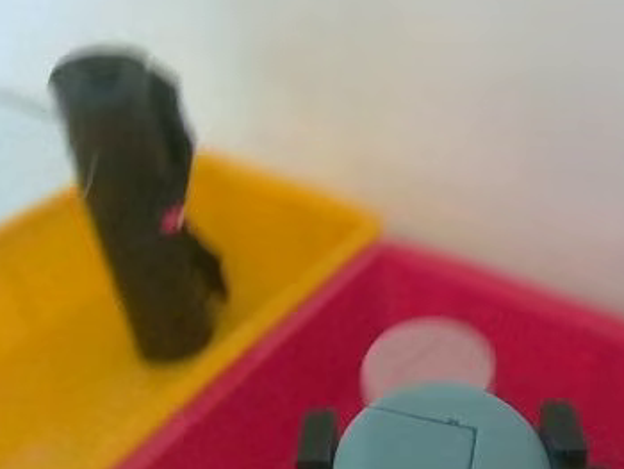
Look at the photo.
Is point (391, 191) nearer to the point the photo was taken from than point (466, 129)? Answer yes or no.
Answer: No
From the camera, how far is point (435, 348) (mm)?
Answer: 263 millimetres
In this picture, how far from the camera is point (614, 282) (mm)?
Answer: 369 millimetres
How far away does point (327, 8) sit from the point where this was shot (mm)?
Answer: 403 millimetres
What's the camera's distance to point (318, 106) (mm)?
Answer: 446 millimetres
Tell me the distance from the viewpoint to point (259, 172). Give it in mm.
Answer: 411 millimetres
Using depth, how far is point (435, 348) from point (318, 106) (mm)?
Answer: 224 millimetres
